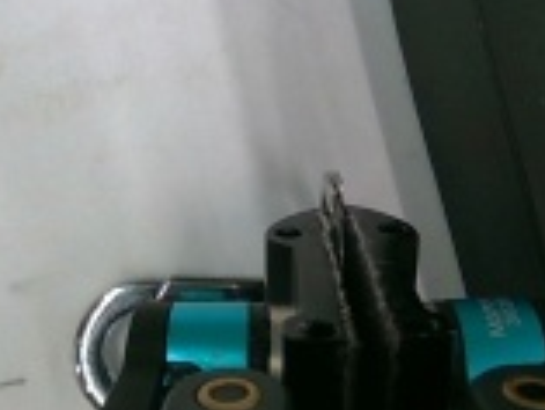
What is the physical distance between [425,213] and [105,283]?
5.4 centimetres

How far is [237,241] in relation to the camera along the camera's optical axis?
0.123 meters

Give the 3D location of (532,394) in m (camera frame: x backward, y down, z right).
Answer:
(-0.071, 0.018, 0.024)

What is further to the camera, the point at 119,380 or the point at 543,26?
the point at 543,26

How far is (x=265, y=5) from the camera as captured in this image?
0.429 ft

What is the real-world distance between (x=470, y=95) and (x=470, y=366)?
0.154 feet

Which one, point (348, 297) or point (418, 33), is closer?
point (348, 297)

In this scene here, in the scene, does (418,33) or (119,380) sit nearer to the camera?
(119,380)

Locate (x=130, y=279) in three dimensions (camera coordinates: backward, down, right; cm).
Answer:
(-12.0, 1.2, -2.3)

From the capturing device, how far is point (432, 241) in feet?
0.421

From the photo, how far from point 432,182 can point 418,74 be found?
18 millimetres

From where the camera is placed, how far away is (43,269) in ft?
0.386

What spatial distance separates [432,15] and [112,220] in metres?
0.059

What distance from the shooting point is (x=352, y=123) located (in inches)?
5.11

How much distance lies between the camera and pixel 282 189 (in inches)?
4.96

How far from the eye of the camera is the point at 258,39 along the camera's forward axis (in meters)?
0.129

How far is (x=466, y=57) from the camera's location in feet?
0.358

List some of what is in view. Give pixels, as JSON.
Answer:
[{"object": "metal ring", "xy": [112, 335]}]
